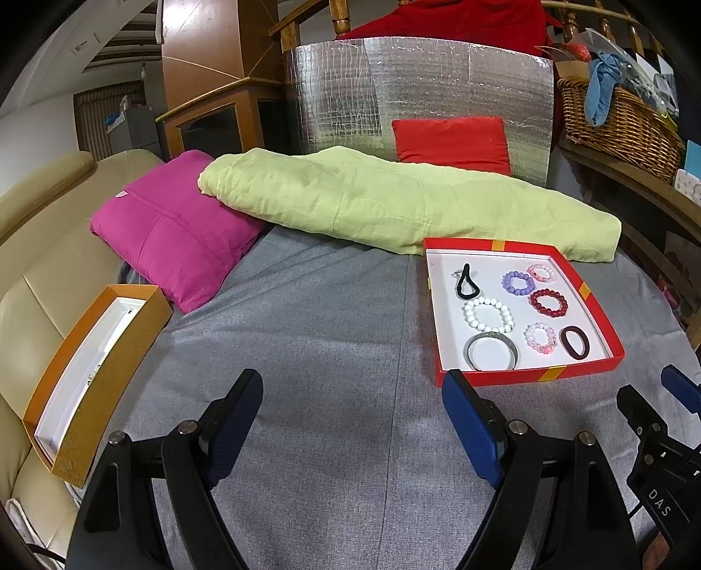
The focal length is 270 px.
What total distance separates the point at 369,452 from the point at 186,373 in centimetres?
25.1

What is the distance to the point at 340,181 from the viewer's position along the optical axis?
489 millimetres

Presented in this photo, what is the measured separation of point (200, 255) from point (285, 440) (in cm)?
35.1

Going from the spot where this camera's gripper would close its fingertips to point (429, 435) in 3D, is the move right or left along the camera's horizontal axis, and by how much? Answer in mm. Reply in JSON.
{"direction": "right", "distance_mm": 74}

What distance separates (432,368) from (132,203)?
62.2 cm

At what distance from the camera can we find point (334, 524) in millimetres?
164

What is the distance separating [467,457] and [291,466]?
0.521 ft

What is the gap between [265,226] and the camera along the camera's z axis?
0.533 m

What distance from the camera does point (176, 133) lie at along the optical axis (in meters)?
0.724

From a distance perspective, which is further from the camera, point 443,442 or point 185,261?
point 185,261

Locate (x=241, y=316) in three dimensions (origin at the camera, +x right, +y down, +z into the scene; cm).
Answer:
(-15.5, 2.2, 36.4)

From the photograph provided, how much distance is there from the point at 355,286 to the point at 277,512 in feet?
1.036

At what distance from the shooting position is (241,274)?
45.9cm

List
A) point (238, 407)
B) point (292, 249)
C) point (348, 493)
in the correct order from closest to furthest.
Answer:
1. point (238, 407)
2. point (348, 493)
3. point (292, 249)

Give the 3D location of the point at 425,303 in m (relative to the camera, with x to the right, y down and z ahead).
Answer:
(0.104, 0.003, 0.361)

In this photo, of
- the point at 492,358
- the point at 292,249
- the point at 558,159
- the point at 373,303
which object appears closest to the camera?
the point at 492,358

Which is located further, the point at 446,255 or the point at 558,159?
the point at 558,159

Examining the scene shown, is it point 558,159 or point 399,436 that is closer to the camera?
point 399,436

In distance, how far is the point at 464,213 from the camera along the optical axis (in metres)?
0.427

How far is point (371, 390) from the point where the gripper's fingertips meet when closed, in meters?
0.149

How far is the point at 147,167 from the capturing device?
0.668 m

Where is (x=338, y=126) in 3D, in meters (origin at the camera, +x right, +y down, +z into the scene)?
(-0.041, -0.661, 0.864)

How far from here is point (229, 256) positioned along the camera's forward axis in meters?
0.468

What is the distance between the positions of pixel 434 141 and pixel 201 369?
92.5cm

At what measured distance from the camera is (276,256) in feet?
1.587

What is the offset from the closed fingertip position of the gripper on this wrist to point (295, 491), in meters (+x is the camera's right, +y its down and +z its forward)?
(-0.047, 0.130, 0.057)

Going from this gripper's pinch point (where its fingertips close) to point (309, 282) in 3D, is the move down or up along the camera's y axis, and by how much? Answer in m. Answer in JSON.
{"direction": "up", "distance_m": 0.064}
